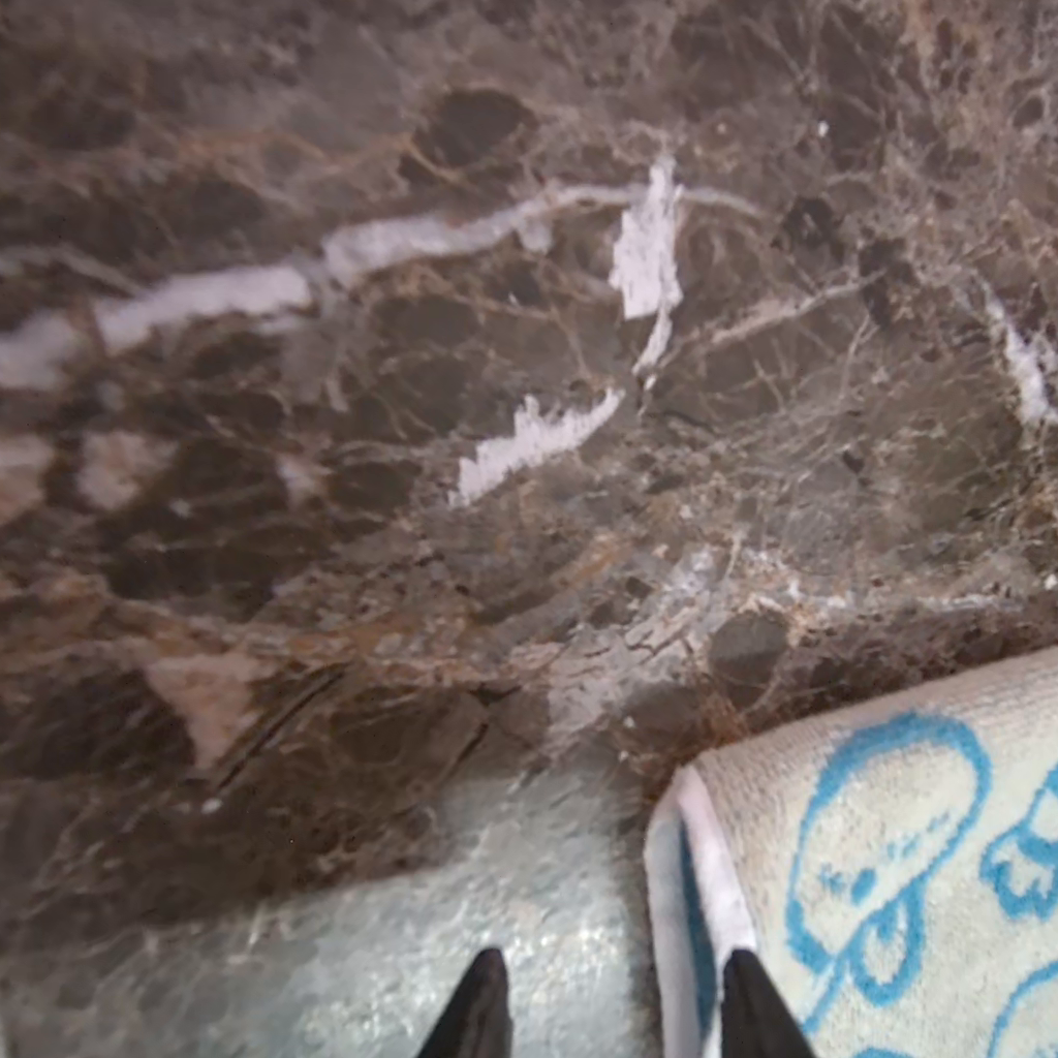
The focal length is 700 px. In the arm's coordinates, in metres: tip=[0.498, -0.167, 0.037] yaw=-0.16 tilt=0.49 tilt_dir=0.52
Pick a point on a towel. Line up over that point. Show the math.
Towel: at (1047, 874)
Where the gripper would land: (546, 890)
Offset right in the image ≈ 0.117 m
Offset up in the image ≈ -0.021 m (measured parallel to the ground, though from here the point appears above the landing spot)
Image right, in the arm's axes = (cos(yaw), sin(yaw)) = (cos(-0.16), sin(-0.16)) = (0.987, -0.159)
Image up, in the arm's axes = (-sin(yaw), cos(yaw)) = (0.159, 0.987)
Move = offset right · image right + offset up · image up = 0.117 · (0.987, -0.159) + (-0.021) · (0.159, 0.987) = (0.112, -0.039) m
Target = tip + move = (0.498, -0.167) + (0.112, -0.039) = (0.610, -0.206) m
Distance to move = √(0.112² + (-0.039)²) = 0.119 m
Lined up before moving (within 0.02 m)? 0.119 ≥ 0.02, so no
